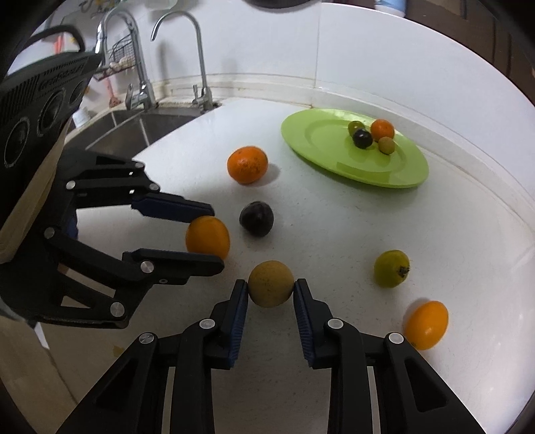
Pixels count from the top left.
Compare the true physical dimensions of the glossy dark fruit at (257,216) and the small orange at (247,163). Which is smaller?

The glossy dark fruit.

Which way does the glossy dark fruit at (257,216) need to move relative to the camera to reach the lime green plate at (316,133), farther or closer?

Farther.

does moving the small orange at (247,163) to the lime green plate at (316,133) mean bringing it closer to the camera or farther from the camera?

Farther.

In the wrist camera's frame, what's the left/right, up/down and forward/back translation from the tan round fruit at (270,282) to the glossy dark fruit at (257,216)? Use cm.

Left: 1.0 cm, up: 3.8 cm, forward: 4.6 cm.

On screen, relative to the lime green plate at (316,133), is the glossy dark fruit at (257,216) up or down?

Down.

